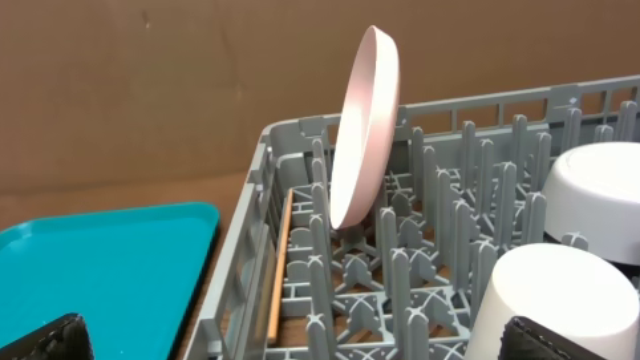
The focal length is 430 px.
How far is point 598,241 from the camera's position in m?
0.311

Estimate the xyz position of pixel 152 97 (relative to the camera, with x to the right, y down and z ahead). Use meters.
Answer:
(-0.239, -0.117, 0.598)

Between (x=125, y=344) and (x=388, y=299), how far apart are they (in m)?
0.220

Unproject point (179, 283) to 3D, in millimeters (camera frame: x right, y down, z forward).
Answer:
(-138, 102, 414)

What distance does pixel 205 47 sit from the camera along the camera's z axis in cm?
56.6

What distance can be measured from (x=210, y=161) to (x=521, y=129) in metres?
0.415

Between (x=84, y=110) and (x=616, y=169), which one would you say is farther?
(x=84, y=110)

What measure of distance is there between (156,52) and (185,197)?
0.661 feet

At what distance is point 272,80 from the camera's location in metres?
0.585

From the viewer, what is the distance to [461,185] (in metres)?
0.480

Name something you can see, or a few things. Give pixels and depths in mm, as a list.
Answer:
- thin wooden stick (279, 271): 373 mm

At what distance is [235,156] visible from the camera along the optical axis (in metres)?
0.634

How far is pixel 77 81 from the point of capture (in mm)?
590

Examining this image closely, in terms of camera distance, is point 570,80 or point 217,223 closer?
point 217,223

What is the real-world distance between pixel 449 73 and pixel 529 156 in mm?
158

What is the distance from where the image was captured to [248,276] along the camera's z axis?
11.92 inches

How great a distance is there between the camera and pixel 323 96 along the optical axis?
59.3 cm

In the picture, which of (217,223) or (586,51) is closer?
(217,223)
